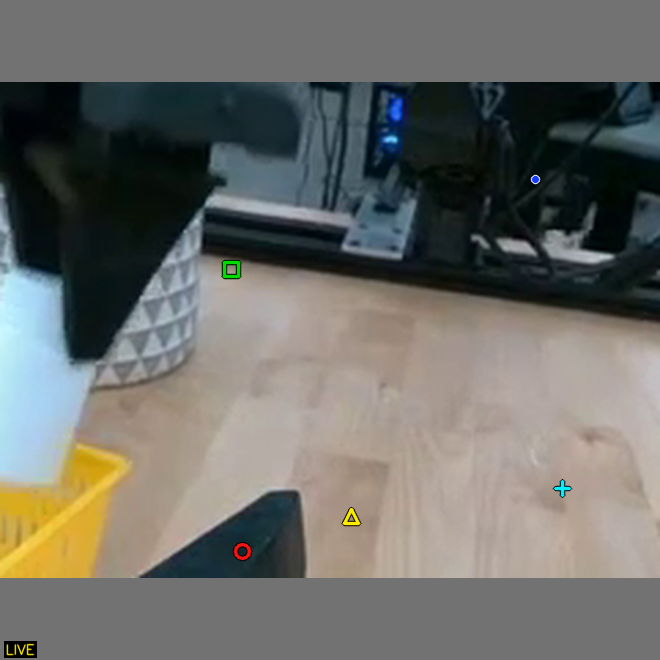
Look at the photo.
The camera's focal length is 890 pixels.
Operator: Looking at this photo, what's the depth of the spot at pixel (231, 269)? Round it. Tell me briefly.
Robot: 74 cm, roughly.
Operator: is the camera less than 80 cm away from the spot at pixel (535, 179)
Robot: No.
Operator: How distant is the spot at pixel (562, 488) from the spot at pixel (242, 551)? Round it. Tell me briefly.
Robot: Looks like 41 cm.
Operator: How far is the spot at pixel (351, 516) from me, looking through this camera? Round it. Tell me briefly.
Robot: Roughly 43 cm.
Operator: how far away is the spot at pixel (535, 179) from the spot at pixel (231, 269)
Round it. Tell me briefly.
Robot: About 66 cm, straight-line.
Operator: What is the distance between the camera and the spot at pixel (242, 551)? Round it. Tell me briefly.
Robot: 9 cm from the camera.
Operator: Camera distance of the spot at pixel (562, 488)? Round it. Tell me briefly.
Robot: Roughly 47 cm.
